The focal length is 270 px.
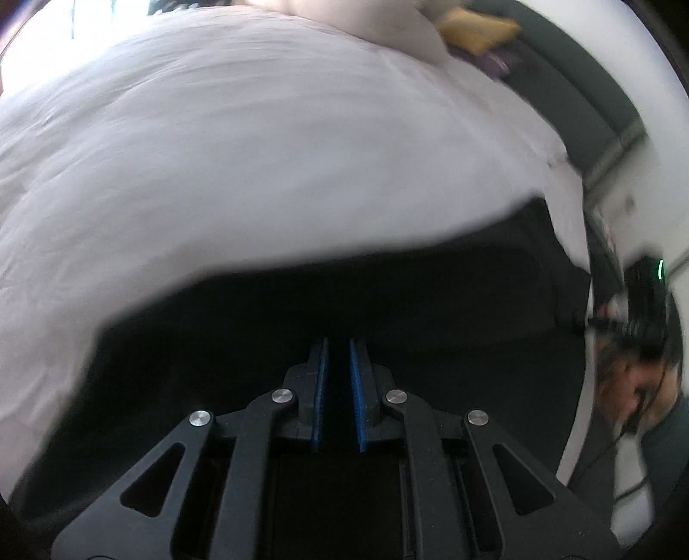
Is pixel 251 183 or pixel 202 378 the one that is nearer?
pixel 202 378

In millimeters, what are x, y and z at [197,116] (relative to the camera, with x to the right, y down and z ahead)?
(-139, -160, 192)

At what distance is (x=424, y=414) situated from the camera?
0.235 feet

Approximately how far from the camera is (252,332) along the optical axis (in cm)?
13.2

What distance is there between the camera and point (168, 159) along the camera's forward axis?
158 mm

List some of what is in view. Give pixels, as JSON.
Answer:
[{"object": "bed", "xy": [259, 150]}, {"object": "pants", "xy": [388, 310]}]

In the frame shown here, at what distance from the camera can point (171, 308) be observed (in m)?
0.125

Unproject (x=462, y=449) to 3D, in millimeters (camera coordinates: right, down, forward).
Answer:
(38, 52, 64)

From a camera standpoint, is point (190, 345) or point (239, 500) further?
point (190, 345)

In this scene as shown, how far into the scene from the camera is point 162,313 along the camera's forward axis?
123mm

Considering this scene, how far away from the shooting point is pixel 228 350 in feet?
0.412

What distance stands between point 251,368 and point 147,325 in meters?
0.066

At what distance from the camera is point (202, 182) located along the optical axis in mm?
156

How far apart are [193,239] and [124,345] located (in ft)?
0.247

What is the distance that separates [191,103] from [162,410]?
0.282m

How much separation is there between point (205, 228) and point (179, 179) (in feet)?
0.170

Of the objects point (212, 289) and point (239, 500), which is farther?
point (212, 289)

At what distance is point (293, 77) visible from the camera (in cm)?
27.4
